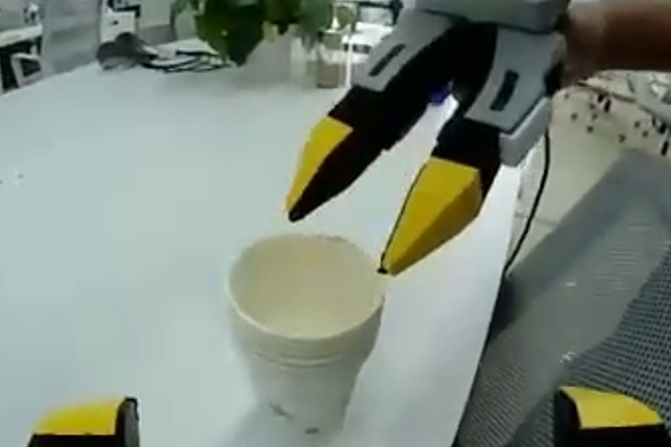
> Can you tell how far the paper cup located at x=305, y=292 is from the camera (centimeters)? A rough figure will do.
21
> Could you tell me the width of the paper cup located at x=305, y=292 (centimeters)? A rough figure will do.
6
